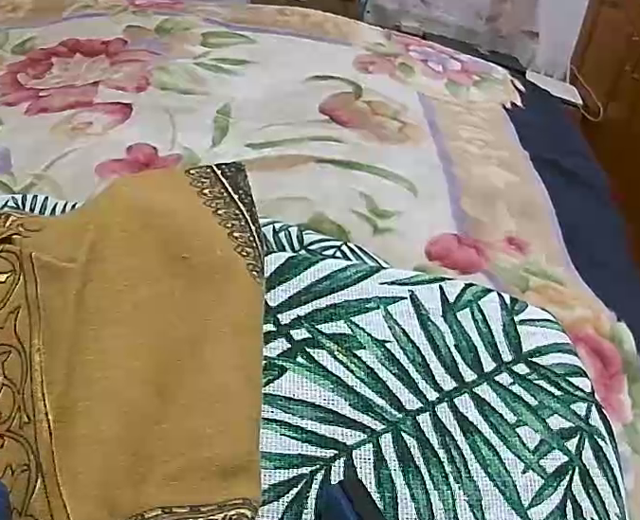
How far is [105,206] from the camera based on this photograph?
0.166m

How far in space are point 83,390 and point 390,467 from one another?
0.250 ft

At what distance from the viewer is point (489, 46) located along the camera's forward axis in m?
1.723

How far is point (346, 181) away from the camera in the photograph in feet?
2.384

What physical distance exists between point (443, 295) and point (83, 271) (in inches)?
4.30

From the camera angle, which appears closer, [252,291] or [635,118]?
[252,291]

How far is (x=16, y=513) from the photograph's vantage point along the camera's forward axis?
0.101m

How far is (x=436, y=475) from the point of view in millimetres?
140

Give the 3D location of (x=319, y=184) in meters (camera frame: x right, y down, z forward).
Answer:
(0.001, -0.090, 0.710)

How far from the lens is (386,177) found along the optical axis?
2.466 feet

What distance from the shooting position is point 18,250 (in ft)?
0.516

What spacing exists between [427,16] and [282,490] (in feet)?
5.809

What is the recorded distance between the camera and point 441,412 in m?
0.155

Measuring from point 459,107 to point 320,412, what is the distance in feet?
2.937

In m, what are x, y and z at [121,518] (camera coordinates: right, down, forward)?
(-0.038, 0.051, 0.105)

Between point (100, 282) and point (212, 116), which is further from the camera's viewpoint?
point (212, 116)

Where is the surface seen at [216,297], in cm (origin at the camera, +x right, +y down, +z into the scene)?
(-2.6, 1.0, 14.9)

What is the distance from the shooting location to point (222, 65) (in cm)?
91.9

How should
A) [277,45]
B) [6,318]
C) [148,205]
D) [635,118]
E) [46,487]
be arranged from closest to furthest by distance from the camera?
[46,487] < [6,318] < [148,205] < [277,45] < [635,118]

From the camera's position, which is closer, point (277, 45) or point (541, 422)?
point (541, 422)

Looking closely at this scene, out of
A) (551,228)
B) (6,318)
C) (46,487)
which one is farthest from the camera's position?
(551,228)

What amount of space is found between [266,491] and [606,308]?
2.093 feet

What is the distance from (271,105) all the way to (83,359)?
75.9 centimetres
